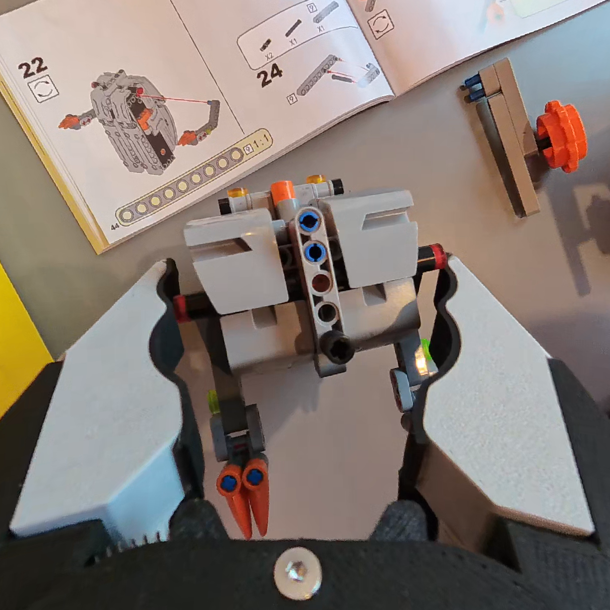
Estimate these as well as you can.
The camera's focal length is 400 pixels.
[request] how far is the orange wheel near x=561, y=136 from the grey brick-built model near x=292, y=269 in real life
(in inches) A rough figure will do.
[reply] 7 in
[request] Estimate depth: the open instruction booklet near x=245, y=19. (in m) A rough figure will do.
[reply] 0.20 m.
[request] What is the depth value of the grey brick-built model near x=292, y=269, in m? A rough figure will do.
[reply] Maybe 0.11 m.
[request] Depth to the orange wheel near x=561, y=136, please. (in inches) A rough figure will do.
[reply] Roughly 8 in.
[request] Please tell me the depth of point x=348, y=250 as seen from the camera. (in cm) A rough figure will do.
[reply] Around 11 cm.
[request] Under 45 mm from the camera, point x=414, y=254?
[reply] No
